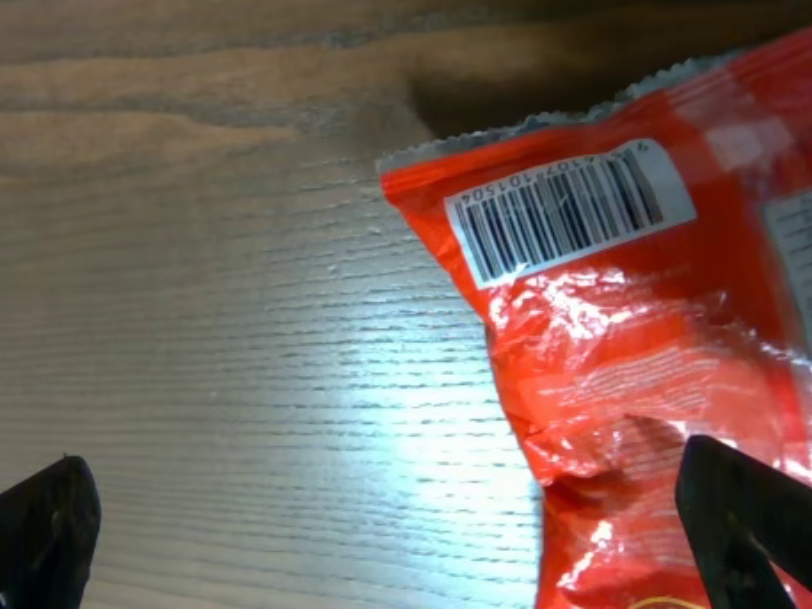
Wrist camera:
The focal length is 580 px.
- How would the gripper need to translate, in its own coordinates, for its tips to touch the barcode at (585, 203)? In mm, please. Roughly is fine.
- 42 mm to the right / 39 mm up / 39 mm forward
